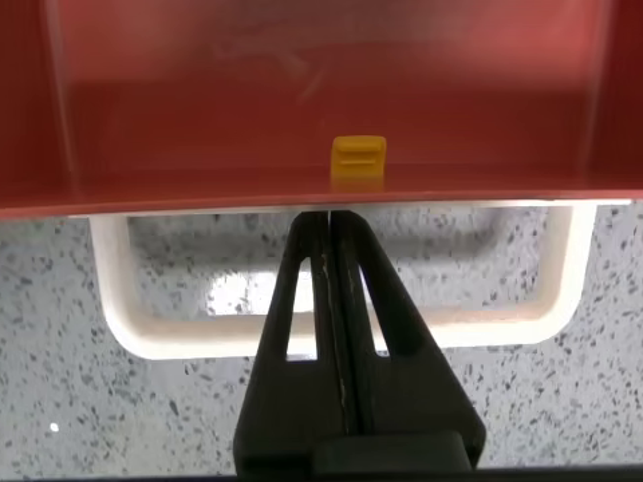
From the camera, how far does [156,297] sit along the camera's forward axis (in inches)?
6.68

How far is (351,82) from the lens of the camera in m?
0.15

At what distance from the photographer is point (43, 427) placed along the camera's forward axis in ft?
0.58

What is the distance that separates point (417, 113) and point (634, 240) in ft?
0.37

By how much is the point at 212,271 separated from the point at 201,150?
0.05 m

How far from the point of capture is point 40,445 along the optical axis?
180 millimetres

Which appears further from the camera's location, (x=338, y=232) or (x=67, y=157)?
(x=67, y=157)

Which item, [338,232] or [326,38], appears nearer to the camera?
[338,232]

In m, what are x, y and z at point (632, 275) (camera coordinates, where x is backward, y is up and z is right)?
(-0.195, -0.015, 0.134)

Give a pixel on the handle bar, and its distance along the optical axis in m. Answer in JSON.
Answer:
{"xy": [153, 328], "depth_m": 0.167}

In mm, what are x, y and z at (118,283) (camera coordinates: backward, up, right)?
(-159, -16, -77)

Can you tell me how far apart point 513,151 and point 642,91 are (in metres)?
0.04

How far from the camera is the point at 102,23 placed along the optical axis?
5.51 inches

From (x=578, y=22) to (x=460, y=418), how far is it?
0.15 metres

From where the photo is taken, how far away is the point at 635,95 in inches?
5.75

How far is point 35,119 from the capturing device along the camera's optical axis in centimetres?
13.2

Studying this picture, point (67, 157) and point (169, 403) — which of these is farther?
point (169, 403)

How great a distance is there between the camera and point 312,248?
0.372 ft
